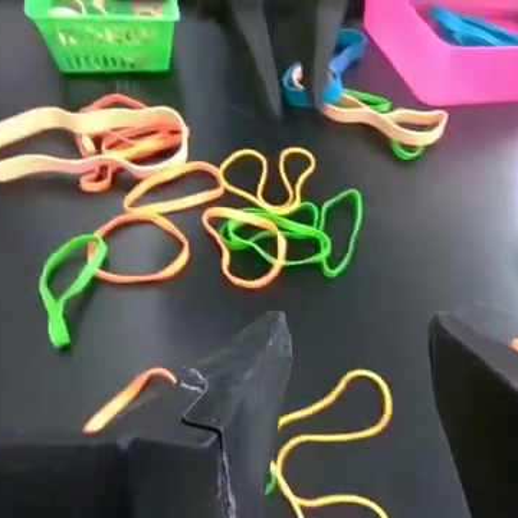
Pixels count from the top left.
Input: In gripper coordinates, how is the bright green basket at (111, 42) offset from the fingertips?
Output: 18.4 cm left, 8.5 cm up, 32.4 cm forward
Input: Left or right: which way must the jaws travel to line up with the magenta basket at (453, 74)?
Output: right
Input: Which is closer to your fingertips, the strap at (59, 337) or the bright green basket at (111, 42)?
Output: the strap
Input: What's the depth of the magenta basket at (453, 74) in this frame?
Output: about 43.3 cm
